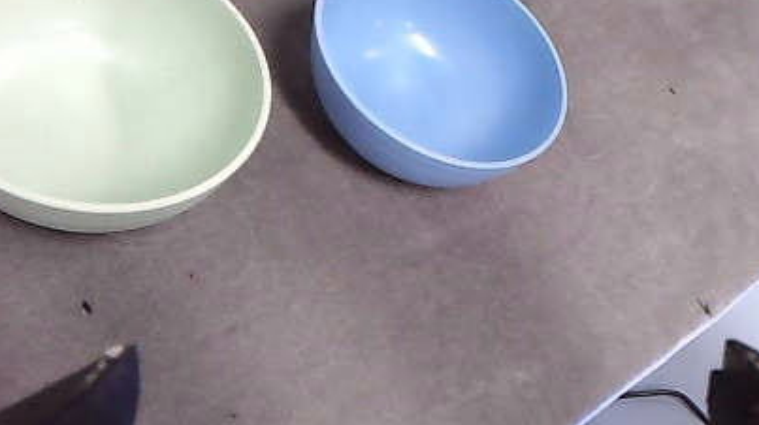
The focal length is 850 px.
Q: How far must the fingertips go to be at the blue bowl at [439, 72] (cm)?
A: 36.8
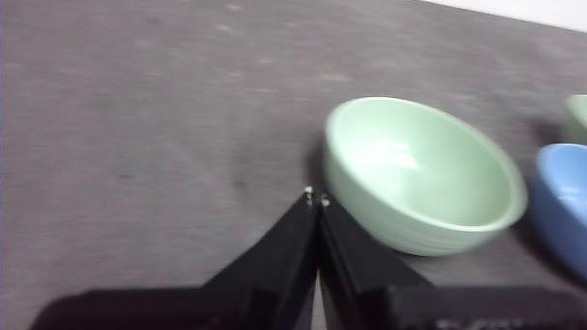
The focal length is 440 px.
Q: How far must the fingertips go to be at the blue bowl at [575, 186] (cm)?
A: 35.1
